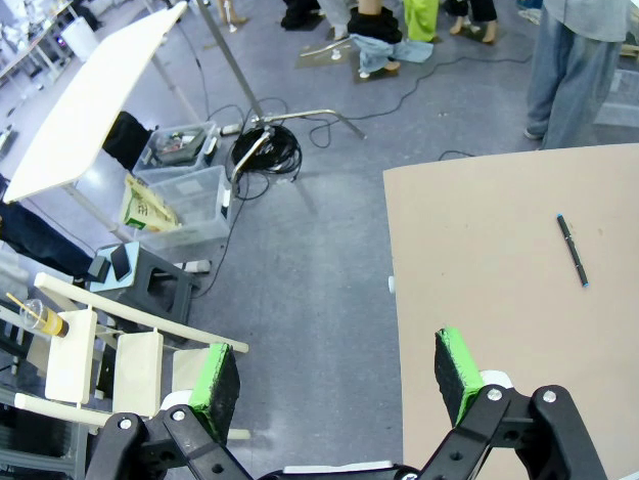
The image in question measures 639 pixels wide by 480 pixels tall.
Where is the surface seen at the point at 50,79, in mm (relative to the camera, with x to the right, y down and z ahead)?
(-4325, -2600, 4449)

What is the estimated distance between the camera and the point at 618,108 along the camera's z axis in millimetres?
1471

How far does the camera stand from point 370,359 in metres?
1.34

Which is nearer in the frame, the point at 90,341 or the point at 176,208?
the point at 90,341

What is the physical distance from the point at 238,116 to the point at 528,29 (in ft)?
7.00

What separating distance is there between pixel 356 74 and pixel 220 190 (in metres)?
1.15

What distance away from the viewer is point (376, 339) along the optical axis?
1.38m

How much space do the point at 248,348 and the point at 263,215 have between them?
0.67 m

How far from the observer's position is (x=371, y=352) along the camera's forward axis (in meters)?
1.36

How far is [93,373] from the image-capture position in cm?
156.8

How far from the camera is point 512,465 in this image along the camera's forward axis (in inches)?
15.19

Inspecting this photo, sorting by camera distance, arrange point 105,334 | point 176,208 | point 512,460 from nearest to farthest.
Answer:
point 512,460, point 105,334, point 176,208

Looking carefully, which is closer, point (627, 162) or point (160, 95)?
point (627, 162)

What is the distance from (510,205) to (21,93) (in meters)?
7.33

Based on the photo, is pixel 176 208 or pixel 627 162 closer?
pixel 627 162

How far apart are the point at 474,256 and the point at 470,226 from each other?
0.177ft

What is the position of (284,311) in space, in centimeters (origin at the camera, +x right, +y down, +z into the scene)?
(-14.6, 30.1, 153.8)

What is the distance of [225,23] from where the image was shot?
2.98 m

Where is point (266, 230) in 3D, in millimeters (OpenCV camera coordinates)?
(-256, -45, 1776)

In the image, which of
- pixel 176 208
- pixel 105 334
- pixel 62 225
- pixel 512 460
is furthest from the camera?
pixel 62 225

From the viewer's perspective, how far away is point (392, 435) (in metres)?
1.19

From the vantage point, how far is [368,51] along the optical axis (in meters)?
1.94

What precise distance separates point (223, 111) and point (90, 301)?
5.761 ft
